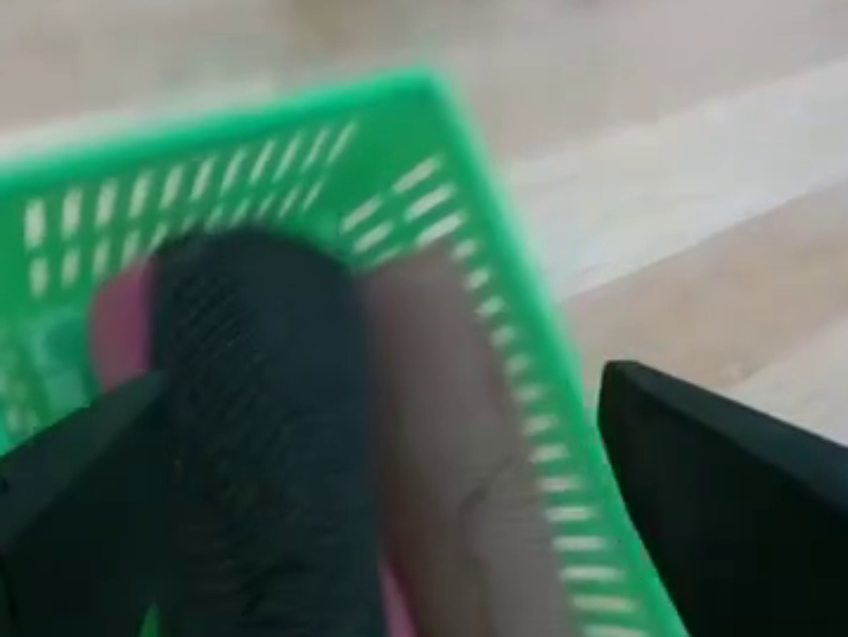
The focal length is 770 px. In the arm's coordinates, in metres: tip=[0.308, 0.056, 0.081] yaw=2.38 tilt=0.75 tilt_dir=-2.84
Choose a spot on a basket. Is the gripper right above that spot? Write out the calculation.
Basket: pixel (351, 166)
Going straight down, the gripper lands at: (322, 403)
Offset right in the image ≈ 0.020 m
Offset up in the image ≈ 0.058 m
Image right, in the arm's axes = (cos(yaw), sin(yaw)) = (cos(2.38), sin(2.38)) = (-0.724, 0.690)
Image up, in the arm's axes = (-sin(yaw), cos(yaw)) = (-0.690, -0.724)
Move = offset right × image right + offset up × image up = 0.020 × (-0.724, 0.690) + 0.058 × (-0.690, -0.724) = (-0.054, -0.028) m
Goal = tip + move = (0.308, 0.056) + (-0.054, -0.028) = (0.254, 0.028) m
Distance to move = √((-0.054)² + (-0.028)²) = 0.061 m
Lined up (within 0.02 m)? 0.061 ≥ 0.02, so no
